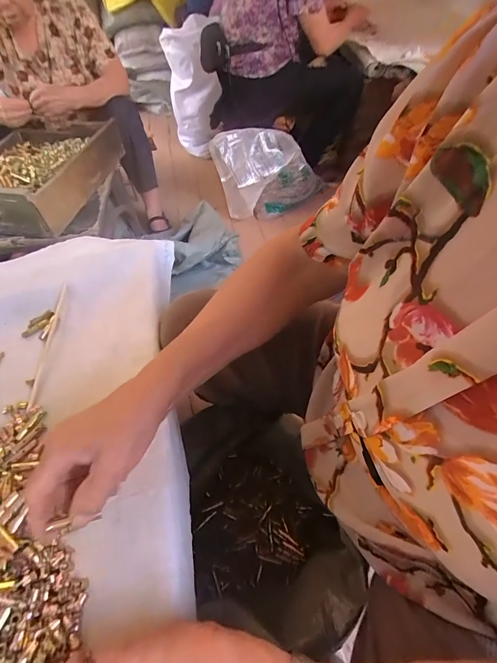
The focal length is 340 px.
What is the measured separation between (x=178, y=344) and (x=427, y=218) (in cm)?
22.1

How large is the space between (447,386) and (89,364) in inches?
16.28

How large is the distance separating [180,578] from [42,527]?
125 mm

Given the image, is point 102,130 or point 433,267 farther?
point 102,130

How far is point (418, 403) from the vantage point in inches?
7.86

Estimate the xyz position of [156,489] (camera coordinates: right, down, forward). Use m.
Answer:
(-0.094, 0.160, 0.342)

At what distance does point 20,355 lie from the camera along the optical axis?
1.523ft

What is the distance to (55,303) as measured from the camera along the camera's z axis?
497mm

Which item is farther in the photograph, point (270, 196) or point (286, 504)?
point (270, 196)

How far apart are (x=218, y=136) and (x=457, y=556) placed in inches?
54.12

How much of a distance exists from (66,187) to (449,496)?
3.241ft

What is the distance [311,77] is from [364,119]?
0.929ft

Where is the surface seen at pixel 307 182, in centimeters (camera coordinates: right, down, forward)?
(25.2, -63.4, 143.9)

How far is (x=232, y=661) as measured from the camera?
219mm

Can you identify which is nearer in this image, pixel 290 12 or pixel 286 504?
pixel 286 504

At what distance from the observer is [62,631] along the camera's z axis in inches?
10.65

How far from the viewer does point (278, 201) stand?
146.7 cm

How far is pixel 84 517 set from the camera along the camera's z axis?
26.5 centimetres

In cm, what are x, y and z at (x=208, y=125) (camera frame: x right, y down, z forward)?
(-22.0, -112.3, 184.3)

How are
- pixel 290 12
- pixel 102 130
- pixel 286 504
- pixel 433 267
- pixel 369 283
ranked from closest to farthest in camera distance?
1. pixel 433 267
2. pixel 369 283
3. pixel 286 504
4. pixel 102 130
5. pixel 290 12

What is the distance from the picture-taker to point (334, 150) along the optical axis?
1575 millimetres

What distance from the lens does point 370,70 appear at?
1.369 meters

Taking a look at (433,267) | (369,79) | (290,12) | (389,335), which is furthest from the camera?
(369,79)
